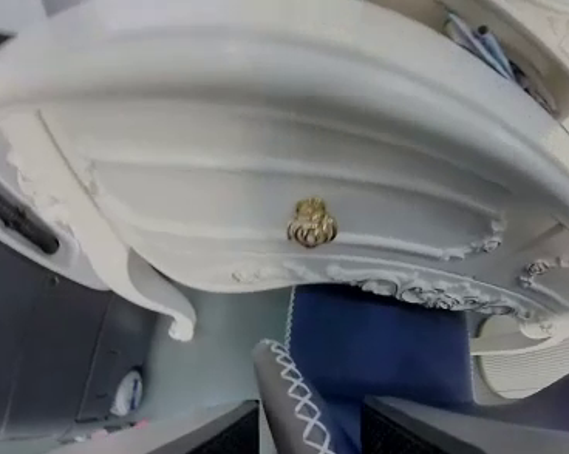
what is distance of the spot at (481, 218) to the camera
Round it. Tell me briefly.
Depth: 14 cm.
depth check: the spot at (252, 303) beyond the spot at (200, 153)?
yes
What is the Euclidean distance between the spot at (331, 149) and the spot at (200, 153)? Round it. Tell me briefly.
That's roughly 6 cm.
What is the depth value of the spot at (331, 149)? Round it. Tell me briefly.
11 cm, roughly.
please estimate depth for the spot at (490, 121)
Round it. Tell me briefly.
Around 8 cm.
